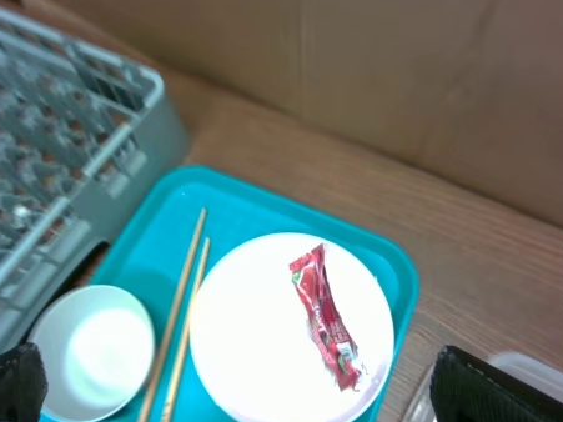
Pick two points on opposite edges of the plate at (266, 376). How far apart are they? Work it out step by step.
Physical size ~ 18.5 cm
Opposite edges: (191, 335), (393, 335)
Size in the image = 393 - 191 = 202 px
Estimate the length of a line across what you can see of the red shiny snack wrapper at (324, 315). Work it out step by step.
Physical size ~ 12.6 cm
Opposite edges: (305, 255), (348, 385)
Size in the image = sqrt((348 - 305)**2 + (385 - 255)**2) = 137 px
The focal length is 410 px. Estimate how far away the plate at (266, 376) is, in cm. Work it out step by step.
Distance from the camera = focal length * physical size / size in the image = 410 * 18.5 / 202 = 37.5 cm
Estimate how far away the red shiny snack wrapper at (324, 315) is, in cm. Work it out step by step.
Distance from the camera = focal length * physical size / size in the image = 410 * 12.6 / 137 = 37.7 cm
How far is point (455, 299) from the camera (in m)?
0.388
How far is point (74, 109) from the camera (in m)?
0.503
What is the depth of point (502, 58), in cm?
30.2
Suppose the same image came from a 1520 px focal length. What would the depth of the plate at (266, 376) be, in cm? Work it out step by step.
Distance from the camera = focal length * physical size / size in the image = 1520 * 18.5 / 202 = 139.2 cm
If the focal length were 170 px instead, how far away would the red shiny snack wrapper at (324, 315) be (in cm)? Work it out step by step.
Distance from the camera = focal length * physical size / size in the image = 170 * 12.6 / 137 = 15.6 cm
